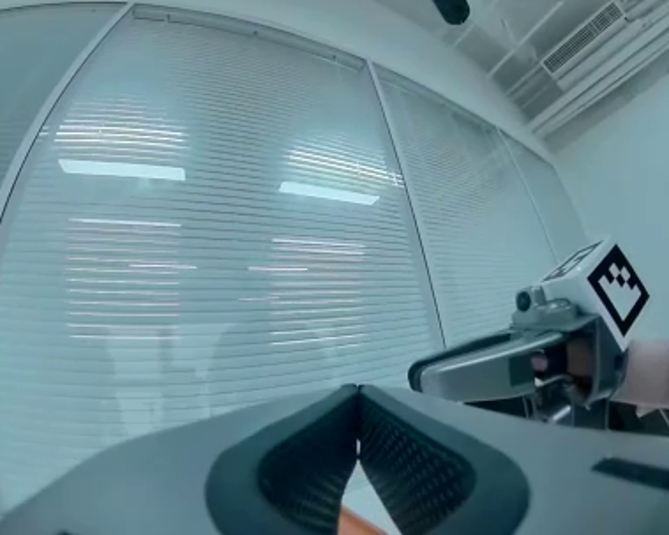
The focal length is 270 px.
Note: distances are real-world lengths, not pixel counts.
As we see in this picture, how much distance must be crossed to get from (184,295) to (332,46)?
1097mm

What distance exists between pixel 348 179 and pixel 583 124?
264.2 cm

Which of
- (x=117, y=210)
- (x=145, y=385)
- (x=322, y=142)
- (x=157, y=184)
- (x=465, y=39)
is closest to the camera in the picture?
(x=145, y=385)

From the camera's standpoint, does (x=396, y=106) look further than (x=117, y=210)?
Yes

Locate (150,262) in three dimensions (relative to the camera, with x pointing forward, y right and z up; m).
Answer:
(0.475, -0.362, 0.007)

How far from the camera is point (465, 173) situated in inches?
39.71

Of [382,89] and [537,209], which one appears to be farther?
[537,209]

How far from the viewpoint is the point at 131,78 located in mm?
551

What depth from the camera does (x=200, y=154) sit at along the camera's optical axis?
580mm

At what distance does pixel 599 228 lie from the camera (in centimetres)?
155.9

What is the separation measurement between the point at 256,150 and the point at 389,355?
61.1 centimetres

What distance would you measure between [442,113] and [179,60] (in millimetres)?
1149

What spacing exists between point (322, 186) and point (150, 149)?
1.433 feet

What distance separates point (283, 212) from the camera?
621 millimetres

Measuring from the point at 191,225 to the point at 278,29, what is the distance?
88.5 centimetres

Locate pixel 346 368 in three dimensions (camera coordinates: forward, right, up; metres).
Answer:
(0.562, 0.025, -0.219)

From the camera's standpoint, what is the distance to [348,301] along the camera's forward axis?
0.614 m

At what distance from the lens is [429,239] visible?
2.544 ft

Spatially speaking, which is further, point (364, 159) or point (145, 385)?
point (364, 159)

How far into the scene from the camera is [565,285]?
167 millimetres

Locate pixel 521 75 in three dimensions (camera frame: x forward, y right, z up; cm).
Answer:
(177.2, 172.0, 178.4)

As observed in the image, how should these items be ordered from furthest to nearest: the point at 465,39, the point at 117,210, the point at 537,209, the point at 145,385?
the point at 465,39 → the point at 537,209 → the point at 117,210 → the point at 145,385

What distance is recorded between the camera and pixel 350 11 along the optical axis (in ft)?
3.799
